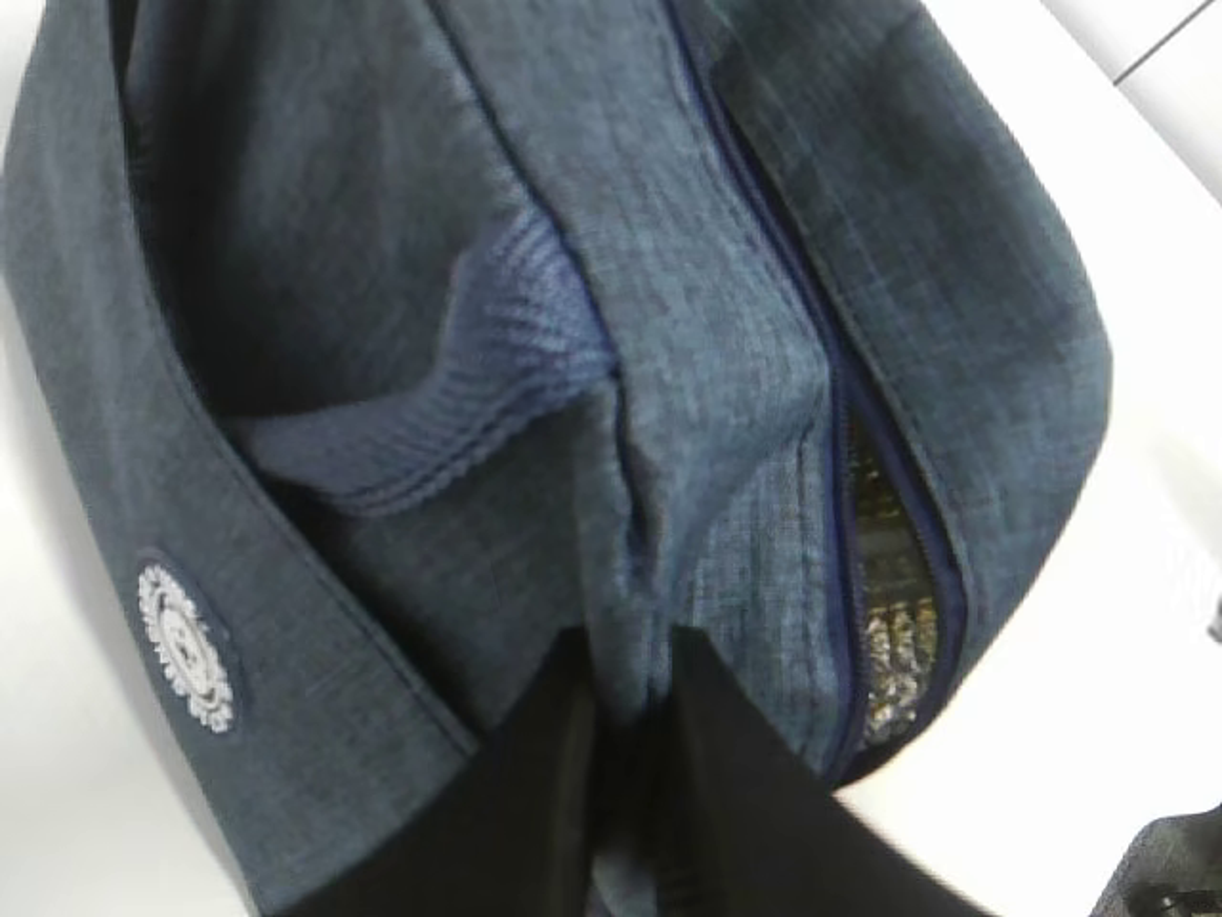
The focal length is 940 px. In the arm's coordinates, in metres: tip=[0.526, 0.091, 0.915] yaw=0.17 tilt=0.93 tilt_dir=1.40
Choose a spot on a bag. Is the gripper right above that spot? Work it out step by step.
Bag: pixel (472, 329)
Going straight down, the gripper lands at: (378, 815)
Gap right in the picture ≈ -0.033 m (as if seen from straight overhead; perspective puts the point's pixel right of the landing spot)
Gap up in the picture ≈ 0.030 m
Picture right, in the arm's axes = (cos(yaw), sin(yaw)) = (cos(0.17), sin(0.17)) = (0.986, 0.169)
Picture up, in the arm's axes = (-sin(yaw), cos(yaw)) = (-0.169, 0.986)
Move = gap right · picture right + gap up · picture up = -0.033 · (0.986, 0.169) + 0.030 · (-0.169, 0.986) = (-0.038, 0.024) m
Goal = tip + move = (0.526, 0.091) + (-0.038, 0.024) = (0.488, 0.115) m
Length of the move = √((-0.038)² + 0.024²) = 0.045 m
Lined up (within 0.02 m)? 0.045 ≥ 0.02, so no
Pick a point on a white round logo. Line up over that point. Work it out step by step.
White round logo: pixel (176, 629)
Going straight down, the gripper lands at: (378, 815)
Gap right in the picture ≈ -0.055 m
Gap up in the picture ≈ 0.022 m
Picture right, in the arm's axes = (cos(yaw), sin(yaw)) = (cos(0.17), sin(0.17)) = (0.986, 0.169)
Picture up, in the arm's axes = (-sin(yaw), cos(yaw)) = (-0.169, 0.986)
Move = gap right · picture right + gap up · picture up = -0.055 · (0.986, 0.169) + 0.022 · (-0.169, 0.986) = (-0.058, 0.012) m
Goal = tip + move = (0.526, 0.091) + (-0.058, 0.012) = (0.468, 0.103) m
Length of the move = √((-0.058)² + 0.012²) = 0.059 m
Lined up before the move (within 0.02 m)? 0.059 ≥ 0.02, so no
